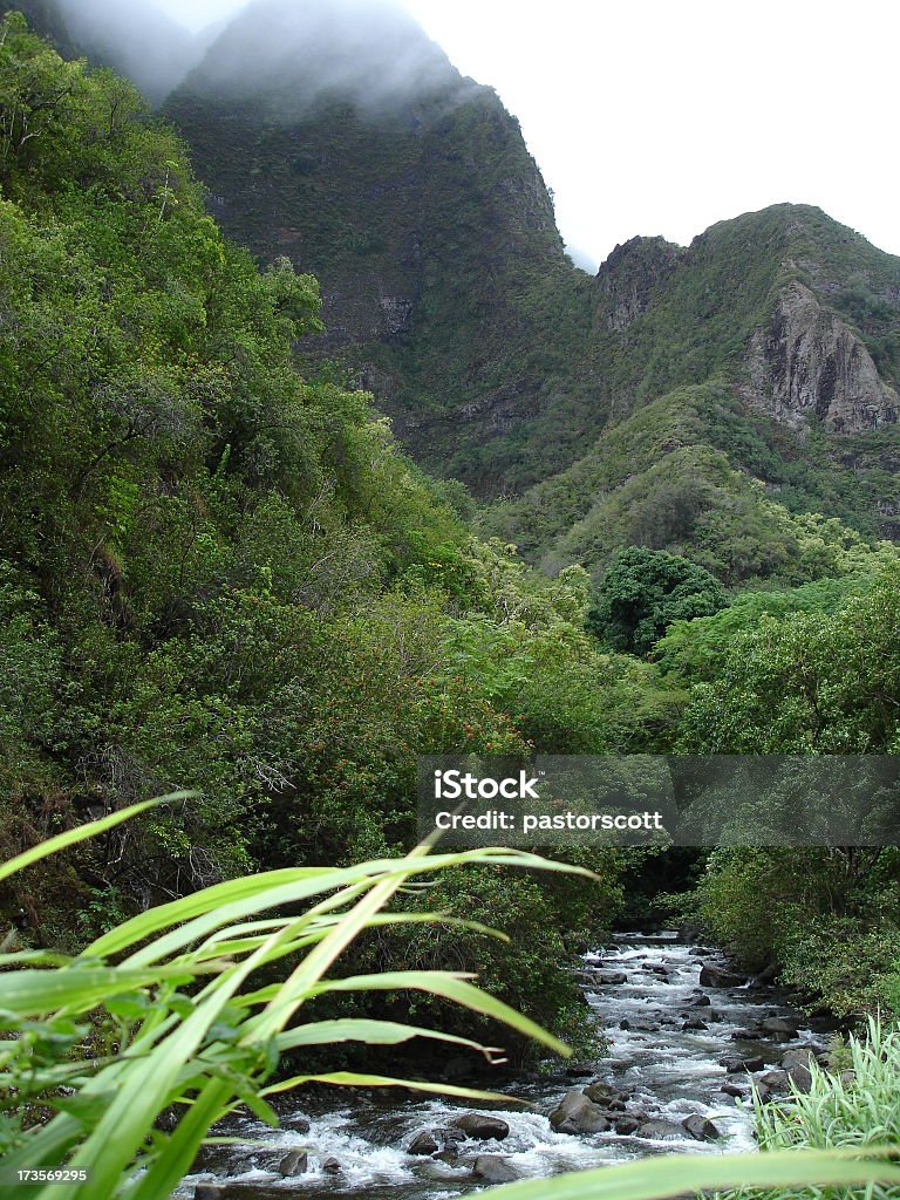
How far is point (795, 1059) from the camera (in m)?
9.883
